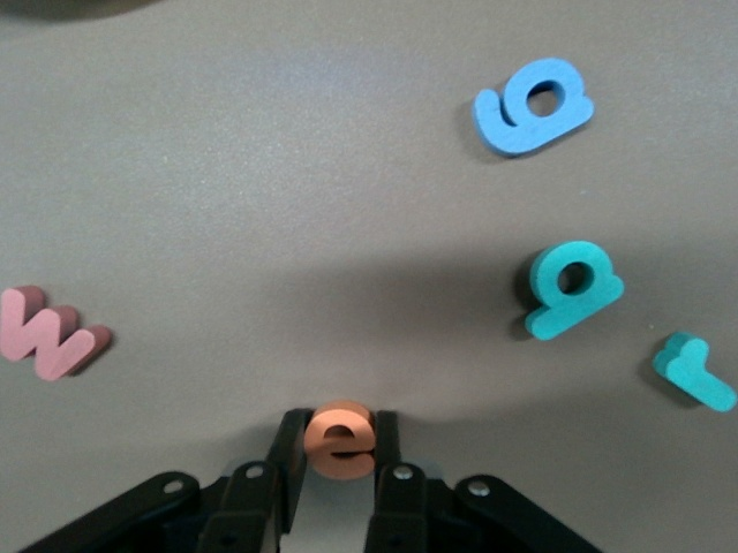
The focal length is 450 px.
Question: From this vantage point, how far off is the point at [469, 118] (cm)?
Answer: 14.4 cm

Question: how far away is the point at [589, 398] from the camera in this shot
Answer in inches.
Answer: 6.0 in

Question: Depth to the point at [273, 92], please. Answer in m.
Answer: 0.146 m

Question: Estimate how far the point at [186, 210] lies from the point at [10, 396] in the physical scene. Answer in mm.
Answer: 96 mm

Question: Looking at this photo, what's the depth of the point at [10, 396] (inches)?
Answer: 6.4 in

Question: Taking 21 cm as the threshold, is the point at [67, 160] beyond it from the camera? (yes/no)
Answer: No

